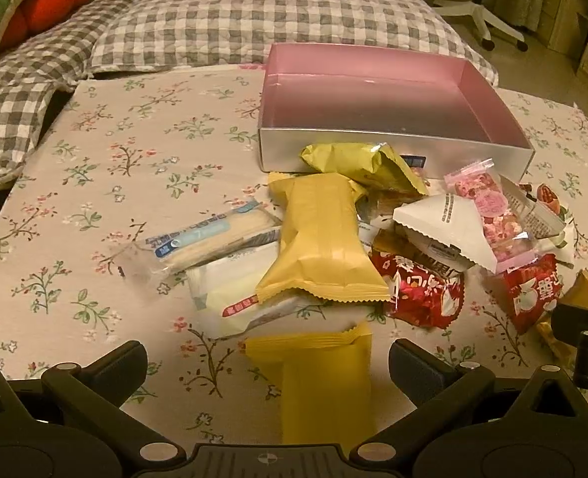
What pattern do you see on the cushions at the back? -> A checked pattern.
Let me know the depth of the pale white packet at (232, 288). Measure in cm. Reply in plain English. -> Close to 23.7 cm.
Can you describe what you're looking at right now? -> My black gripper is over a flower-patterned cloth where assorted wrapped packets lie in front of an open box with a pink inside, with checked cushions behind it.
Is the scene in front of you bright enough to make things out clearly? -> Yes, it's well lit.
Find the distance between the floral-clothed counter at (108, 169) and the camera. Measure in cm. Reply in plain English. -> I'd say 32.6 cm.
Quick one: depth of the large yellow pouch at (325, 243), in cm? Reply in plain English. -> Roughly 20.9 cm.
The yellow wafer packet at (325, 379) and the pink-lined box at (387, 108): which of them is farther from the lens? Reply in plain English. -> I think the pink-lined box.
